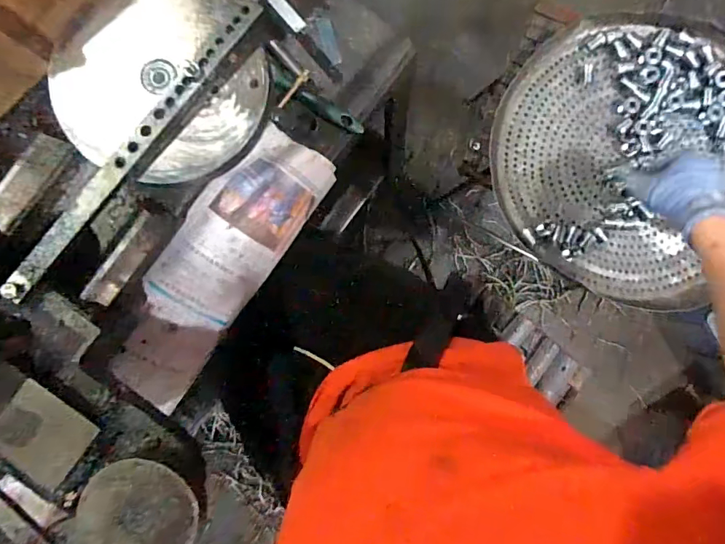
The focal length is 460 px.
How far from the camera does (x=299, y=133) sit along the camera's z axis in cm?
55.3

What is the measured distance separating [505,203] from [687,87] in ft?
0.935

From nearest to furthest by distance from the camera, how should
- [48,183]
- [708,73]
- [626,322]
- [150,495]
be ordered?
[150,495] < [48,183] < [708,73] < [626,322]

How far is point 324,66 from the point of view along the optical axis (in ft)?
1.852

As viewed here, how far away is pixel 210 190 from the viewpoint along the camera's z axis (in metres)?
0.518

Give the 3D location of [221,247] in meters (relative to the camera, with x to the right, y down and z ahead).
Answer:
(-0.155, -0.028, 0.528)

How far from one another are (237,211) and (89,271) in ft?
0.495

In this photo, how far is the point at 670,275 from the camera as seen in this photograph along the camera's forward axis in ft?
1.934

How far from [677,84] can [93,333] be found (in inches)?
29.10

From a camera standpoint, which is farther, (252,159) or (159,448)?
(252,159)

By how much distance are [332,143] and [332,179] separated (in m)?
0.045

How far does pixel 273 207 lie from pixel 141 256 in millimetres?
147

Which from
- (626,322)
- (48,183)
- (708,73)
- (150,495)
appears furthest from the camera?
(626,322)

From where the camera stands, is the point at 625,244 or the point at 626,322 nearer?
the point at 625,244

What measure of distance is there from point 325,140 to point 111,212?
243mm

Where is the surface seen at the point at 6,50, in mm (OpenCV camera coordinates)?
(-419, -264, 579)

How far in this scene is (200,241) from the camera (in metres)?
0.523

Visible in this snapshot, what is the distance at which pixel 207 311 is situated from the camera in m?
0.552

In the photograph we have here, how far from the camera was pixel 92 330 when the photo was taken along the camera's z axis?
1.457ft

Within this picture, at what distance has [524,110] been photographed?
1.987 ft

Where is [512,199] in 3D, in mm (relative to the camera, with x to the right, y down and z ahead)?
(204, -98, 603)

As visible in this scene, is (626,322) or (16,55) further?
(626,322)

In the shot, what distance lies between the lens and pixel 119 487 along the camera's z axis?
0.409m
